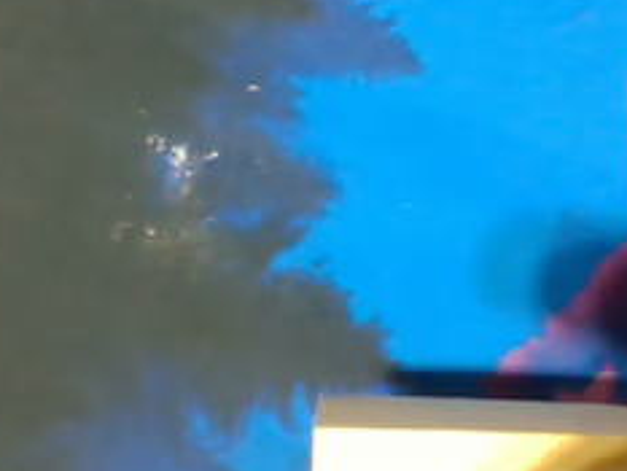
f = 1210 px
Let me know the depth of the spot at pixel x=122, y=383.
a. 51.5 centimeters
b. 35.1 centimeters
b.
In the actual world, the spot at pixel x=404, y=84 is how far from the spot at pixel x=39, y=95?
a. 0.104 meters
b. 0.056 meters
a.
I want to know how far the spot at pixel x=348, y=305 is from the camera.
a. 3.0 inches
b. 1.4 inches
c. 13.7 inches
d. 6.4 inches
c.
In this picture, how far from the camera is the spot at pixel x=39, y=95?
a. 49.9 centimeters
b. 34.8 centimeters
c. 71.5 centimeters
b.
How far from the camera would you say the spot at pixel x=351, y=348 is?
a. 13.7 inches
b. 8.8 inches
a.
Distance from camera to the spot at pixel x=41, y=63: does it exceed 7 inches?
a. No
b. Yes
b.
